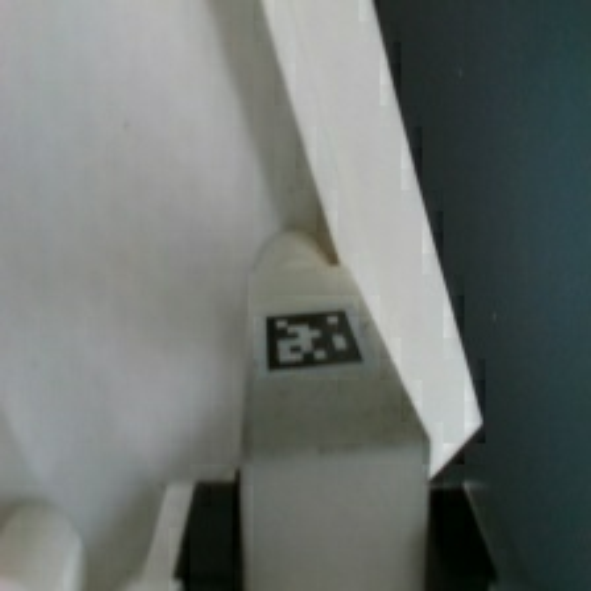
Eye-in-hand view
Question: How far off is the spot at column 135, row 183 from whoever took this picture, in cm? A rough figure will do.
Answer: Looks like 14 cm.

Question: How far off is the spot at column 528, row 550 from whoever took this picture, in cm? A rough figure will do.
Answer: Looks like 18 cm.

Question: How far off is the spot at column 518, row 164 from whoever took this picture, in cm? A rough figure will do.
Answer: Looks like 16 cm.

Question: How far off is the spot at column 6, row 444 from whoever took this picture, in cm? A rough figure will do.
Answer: Looks like 16 cm.

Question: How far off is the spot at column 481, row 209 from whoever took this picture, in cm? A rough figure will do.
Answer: Looks like 16 cm.

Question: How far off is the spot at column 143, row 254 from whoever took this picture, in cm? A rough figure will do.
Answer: Looks like 15 cm.

